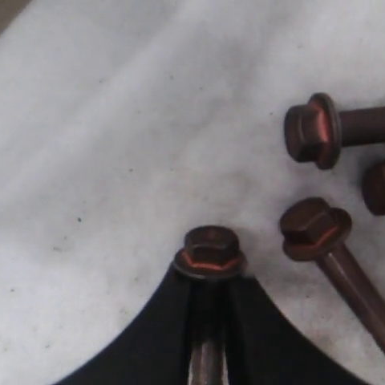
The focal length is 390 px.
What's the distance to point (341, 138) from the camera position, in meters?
0.097 m.
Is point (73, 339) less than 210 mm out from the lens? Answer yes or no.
yes
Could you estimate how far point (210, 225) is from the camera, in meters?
0.119 m or so.
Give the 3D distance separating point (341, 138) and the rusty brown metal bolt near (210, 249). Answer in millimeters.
About 44 mm apart.
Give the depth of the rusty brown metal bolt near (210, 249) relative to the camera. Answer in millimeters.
The rusty brown metal bolt near (210, 249) sits about 106 mm away.
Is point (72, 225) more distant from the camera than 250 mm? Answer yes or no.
no
